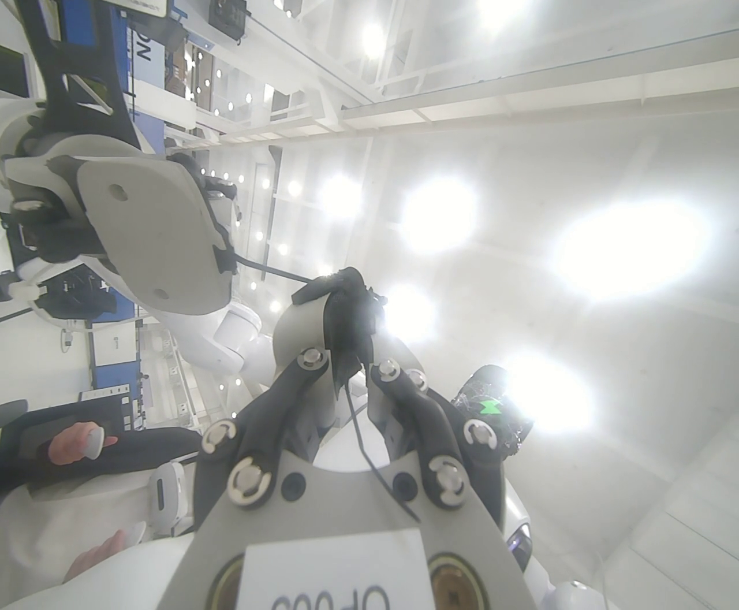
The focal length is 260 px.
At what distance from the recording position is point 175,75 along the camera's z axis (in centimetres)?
485.7

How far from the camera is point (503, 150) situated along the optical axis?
3968 mm

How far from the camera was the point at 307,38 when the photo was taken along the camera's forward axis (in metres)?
4.636

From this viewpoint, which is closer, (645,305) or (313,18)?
(645,305)

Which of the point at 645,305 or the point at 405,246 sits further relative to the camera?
the point at 405,246

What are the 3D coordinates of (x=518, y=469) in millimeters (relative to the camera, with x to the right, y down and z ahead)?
(2781, 2840, 4401)

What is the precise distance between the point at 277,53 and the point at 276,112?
125.4 cm

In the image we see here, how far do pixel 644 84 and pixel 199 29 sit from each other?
20.803 ft

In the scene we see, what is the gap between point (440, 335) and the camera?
4765 millimetres

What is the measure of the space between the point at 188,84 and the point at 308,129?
2.494 meters

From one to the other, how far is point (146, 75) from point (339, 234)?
420.7 centimetres

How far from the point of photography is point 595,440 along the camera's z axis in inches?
152.86

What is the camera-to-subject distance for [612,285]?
11.456ft

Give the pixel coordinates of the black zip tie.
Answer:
[359,436]

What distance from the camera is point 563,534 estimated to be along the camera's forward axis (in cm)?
420.3

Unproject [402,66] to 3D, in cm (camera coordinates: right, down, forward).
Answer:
(85.5, -427.1, 466.0)

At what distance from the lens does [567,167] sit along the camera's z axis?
3569mm
